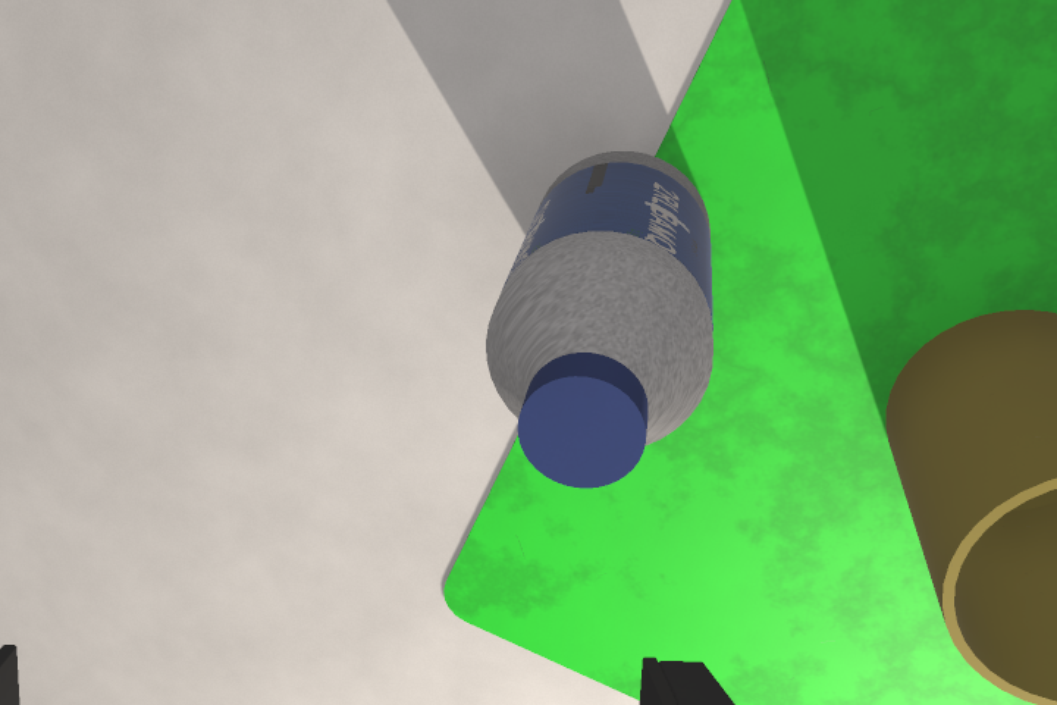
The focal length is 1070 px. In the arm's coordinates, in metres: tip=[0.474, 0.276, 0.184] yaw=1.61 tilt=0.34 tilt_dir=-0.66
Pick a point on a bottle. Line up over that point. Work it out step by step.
Bottle: at (605, 317)
Going straight down, the gripper lands at: (561, 159)
Error right in the picture: about 0.025 m
Error up in the picture: about -0.006 m
Picture right, in the arm's axes = (cos(yaw), sin(yaw)) = (cos(1.61), sin(1.61)) = (-0.039, 0.999)
Picture up, in the arm's axes = (-sin(yaw), cos(yaw)) = (-0.999, -0.039)
Move = error right * picture right + error up * picture up = 0.025 * (-0.039, 0.999) + (-0.006) * (-0.999, -0.039) = (0.005, 0.025) m
Target = tip + move = (0.474, 0.276) + (0.005, 0.025) = (0.479, 0.301) m
Distance to move = sqrt(0.005^2 + 0.025^2) = 0.025 m
Already lined up (within 0.02 m)? 0.025 >= 0.02, so no
